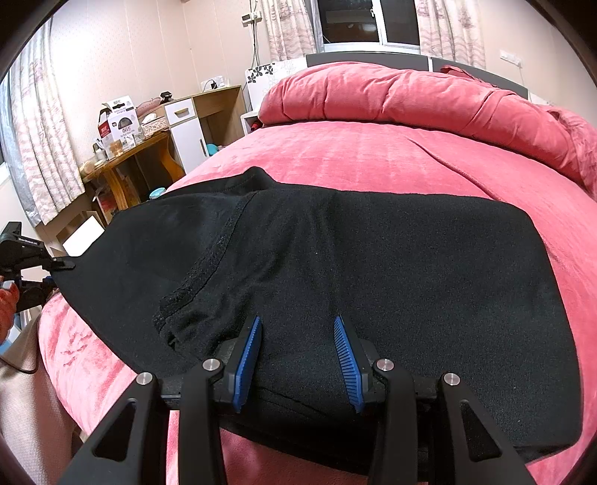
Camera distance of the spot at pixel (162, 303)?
0.149 metres
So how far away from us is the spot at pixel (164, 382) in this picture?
0.065 metres
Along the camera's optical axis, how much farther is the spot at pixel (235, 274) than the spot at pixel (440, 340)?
0.053 metres
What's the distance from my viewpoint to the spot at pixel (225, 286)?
0.149 metres
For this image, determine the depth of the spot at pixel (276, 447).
0.088 metres
